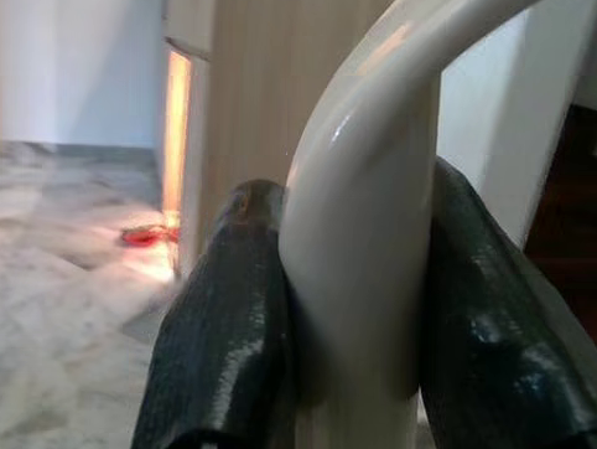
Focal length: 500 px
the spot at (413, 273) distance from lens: 63 millimetres
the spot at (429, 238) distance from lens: 65 millimetres
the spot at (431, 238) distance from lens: 66 millimetres
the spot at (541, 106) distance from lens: 898 millimetres
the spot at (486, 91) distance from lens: 918 millimetres
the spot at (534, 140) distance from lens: 920 millimetres
